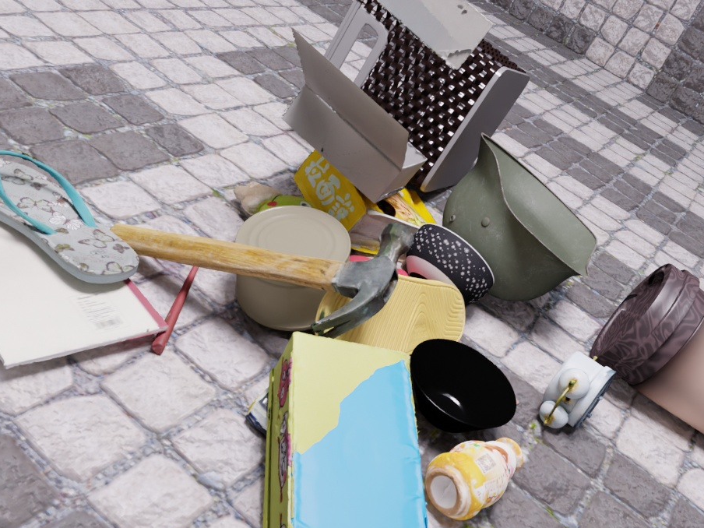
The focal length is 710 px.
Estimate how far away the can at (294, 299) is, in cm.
78.8
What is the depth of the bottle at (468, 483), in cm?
68.5
